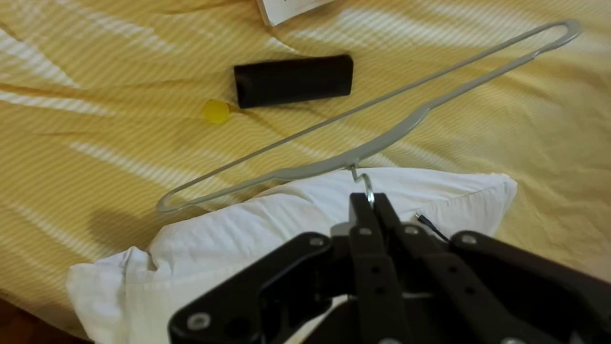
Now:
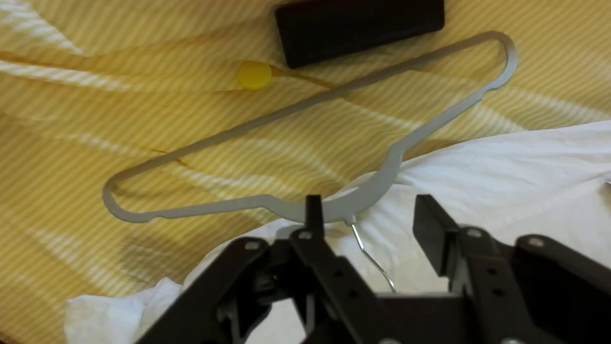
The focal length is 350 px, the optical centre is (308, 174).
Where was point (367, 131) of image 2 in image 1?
[289, 153]
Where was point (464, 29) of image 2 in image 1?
[361, 97]
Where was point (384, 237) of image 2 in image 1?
[292, 236]
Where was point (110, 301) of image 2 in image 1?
[100, 267]
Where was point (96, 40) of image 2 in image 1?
[94, 79]
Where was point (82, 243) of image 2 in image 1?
[57, 216]
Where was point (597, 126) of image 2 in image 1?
[421, 177]
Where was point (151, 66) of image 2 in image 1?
[134, 97]
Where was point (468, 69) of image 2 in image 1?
[361, 120]
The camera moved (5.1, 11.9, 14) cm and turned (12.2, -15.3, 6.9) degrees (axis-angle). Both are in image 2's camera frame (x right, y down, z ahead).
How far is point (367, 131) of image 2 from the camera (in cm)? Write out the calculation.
In image 1: (289, 153)
Lens distortion: small
With the camera's turn undone = (289, 153) rotated by (-12.2, 15.3, -6.9) degrees = (386, 225)
Parallax in y = 225 − 131 = 94 px
Pixels from centre = 225 − 174 = 51 px
Depth = (focal length × move down − pixels from centre × move ahead) / parallax = (350 × 11.9 − 51 × 14) / 94 = (4165 − 714) / 94 = 3451 / 94 = 36.7 cm
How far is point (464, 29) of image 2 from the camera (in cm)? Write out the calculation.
In image 1: (361, 97)
Lens distortion: small
With the camera's turn undone = (361, 97) rotated by (-12.2, 15.3, -6.9) degrees = (454, 158)
Parallax in y = 158 − 29 = 129 px
Pixels from centre = 158 − 174 = -16 px
Depth = (focal length × move down − pixels from centre × move ahead) / parallax = (350 × 11.9 − (-16) × 14) / 129 = (4165 − (-224)) / 129 = 4389 / 129 = 34.0 cm
